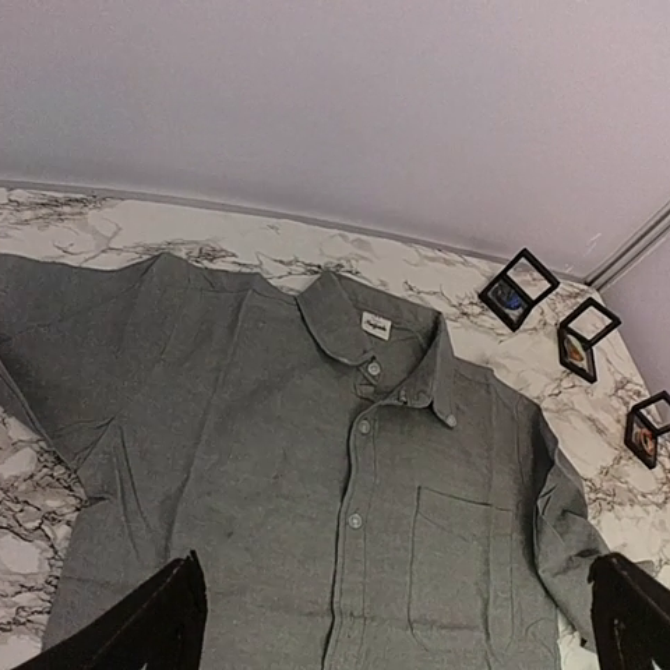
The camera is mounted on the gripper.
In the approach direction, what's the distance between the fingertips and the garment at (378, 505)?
Around 22.2 centimetres to go.
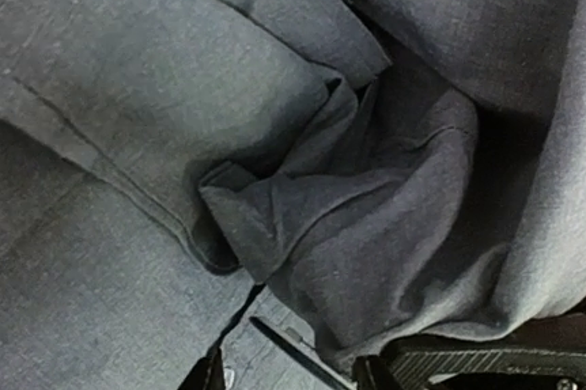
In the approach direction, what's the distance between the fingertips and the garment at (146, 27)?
Around 4.6 centimetres to go.
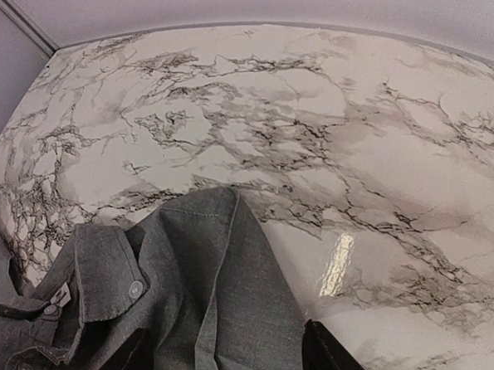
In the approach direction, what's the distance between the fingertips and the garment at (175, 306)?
Around 5.9 centimetres to go.
